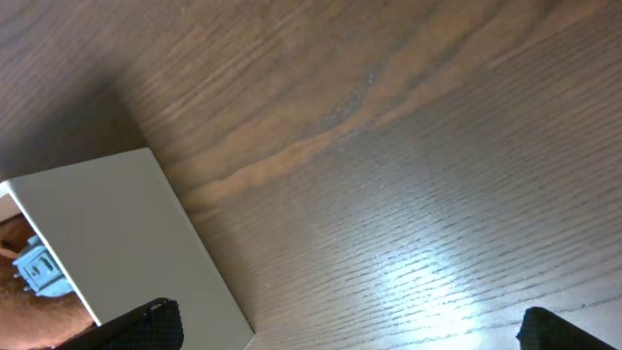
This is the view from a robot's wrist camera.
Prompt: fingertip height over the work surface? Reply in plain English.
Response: The tips are 15.8 centimetres up.

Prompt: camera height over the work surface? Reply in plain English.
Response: The camera is at 23.4 centimetres.

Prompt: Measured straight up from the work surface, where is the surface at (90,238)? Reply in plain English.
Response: It's 8.3 centimetres up.

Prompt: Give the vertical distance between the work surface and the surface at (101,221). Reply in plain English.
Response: It's 7.0 centimetres up.

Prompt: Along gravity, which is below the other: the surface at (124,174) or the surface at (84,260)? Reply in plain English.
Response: It's the surface at (124,174).

